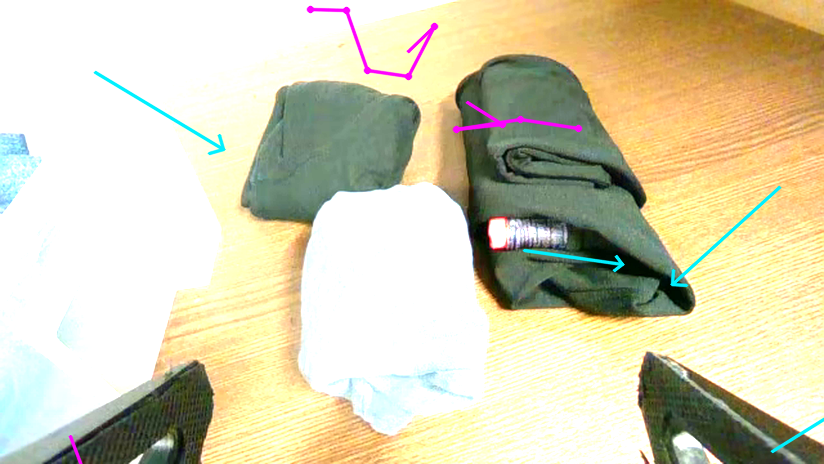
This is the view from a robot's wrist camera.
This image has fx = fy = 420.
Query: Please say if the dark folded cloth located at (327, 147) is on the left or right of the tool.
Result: left
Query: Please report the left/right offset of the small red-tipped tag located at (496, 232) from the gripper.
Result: right: 51 mm
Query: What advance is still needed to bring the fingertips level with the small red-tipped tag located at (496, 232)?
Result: 152 mm
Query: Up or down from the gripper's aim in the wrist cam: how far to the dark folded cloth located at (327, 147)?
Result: up: 1 mm
